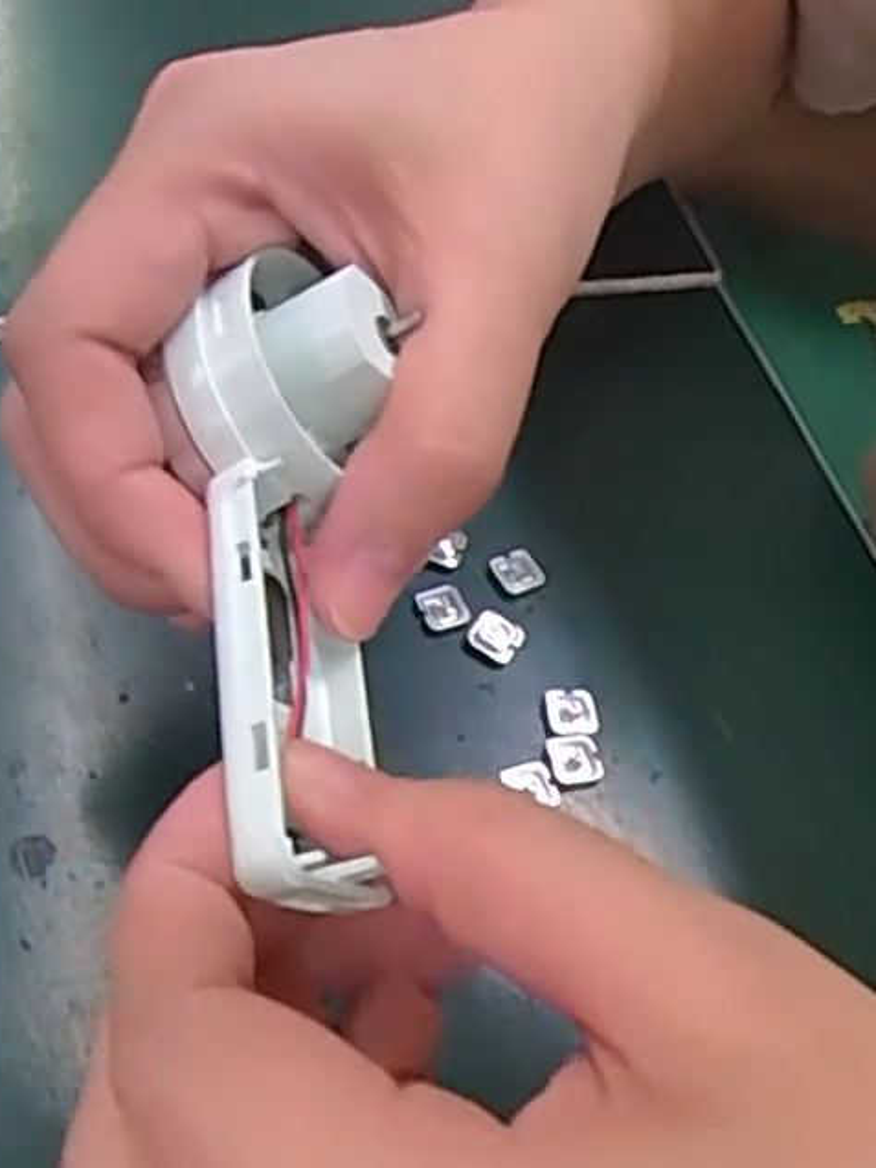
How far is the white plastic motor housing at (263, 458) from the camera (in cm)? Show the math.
Edge pixels: (288, 249), (275, 906)
Actual size ≈ 8.9 cm
Size in pixels = √((288 − 275)² + (906 − 249)²) = 657 px
Focal length ≈ 1160 px
Depth = focal length × actual size ÷ size in pixels = 1160 × 8.9 ÷ 657 = 15.7 cm
